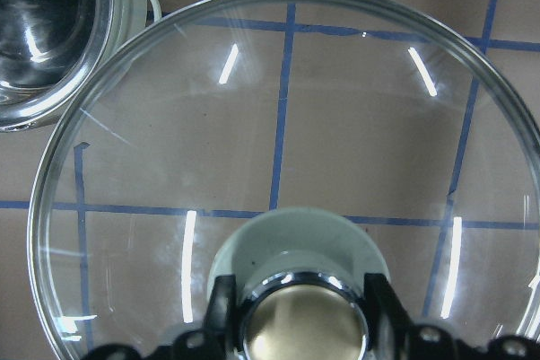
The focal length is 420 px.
- The lid at pixel (333, 100): how do the jaws need to move on all three axes to get there? Give it in meters.
= right 0.065, up 0.076 and forward 0.355
